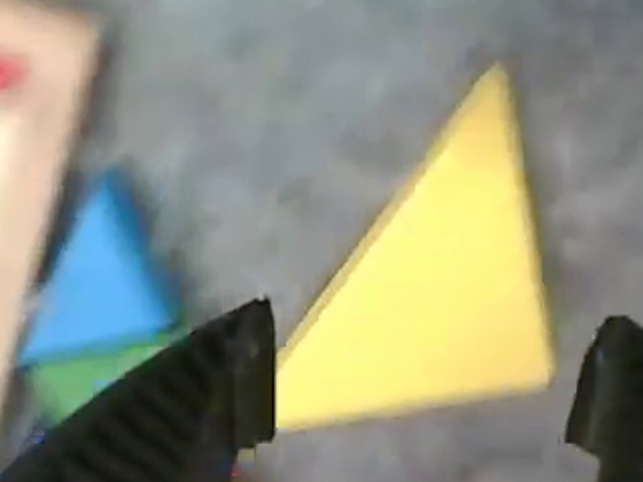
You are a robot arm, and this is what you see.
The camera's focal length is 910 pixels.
Q: Can you tell how far the point at x=595, y=140 is from the camera?
A. 16.7 centimeters
B. 25.4 centimeters
A: A. 16.7 centimeters
Q: Which one is closer up, the point at x=55, y=396 or the point at x=613, y=400?
A. the point at x=55, y=396
B. the point at x=613, y=400
A: B. the point at x=613, y=400
Q: Please tell me whether the point at x=83, y=450 or the point at x=390, y=434 is farther from the camera.
A. the point at x=83, y=450
B. the point at x=390, y=434
A: B. the point at x=390, y=434
Q: Could you tell me how far apart the point at x=301, y=297 and the point at x=55, y=396 really are?
A. 9.6 centimeters
B. 5.3 centimeters
C. 17.2 centimeters
A: B. 5.3 centimeters
